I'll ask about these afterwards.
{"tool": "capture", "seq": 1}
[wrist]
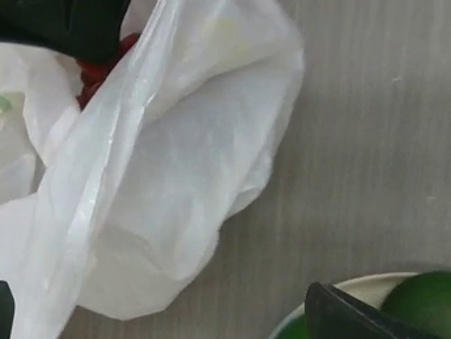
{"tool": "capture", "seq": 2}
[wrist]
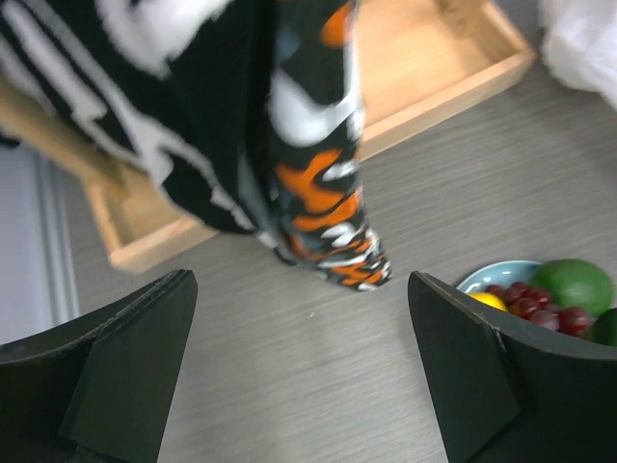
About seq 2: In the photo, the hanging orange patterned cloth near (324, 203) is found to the right of the gripper.
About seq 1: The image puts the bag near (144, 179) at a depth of 23 cm.
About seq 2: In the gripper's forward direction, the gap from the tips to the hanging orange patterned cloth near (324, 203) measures 6 cm.
